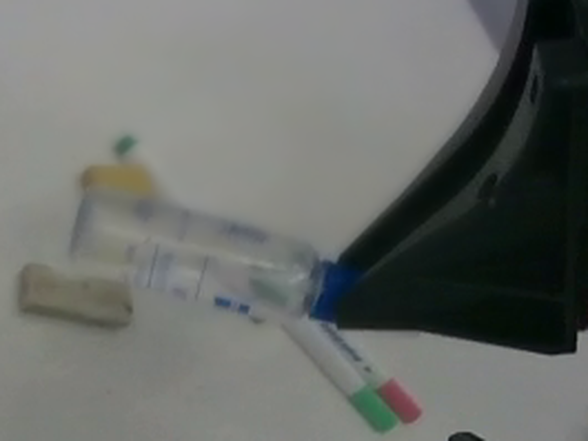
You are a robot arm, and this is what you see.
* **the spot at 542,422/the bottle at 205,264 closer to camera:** The bottle at 205,264.
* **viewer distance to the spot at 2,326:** 37.5 cm.
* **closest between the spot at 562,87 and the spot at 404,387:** The spot at 562,87.
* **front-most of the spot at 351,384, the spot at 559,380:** The spot at 351,384.
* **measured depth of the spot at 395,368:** 52.4 cm.
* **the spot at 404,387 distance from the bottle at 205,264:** 26.1 cm.
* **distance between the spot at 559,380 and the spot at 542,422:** 4.7 cm.
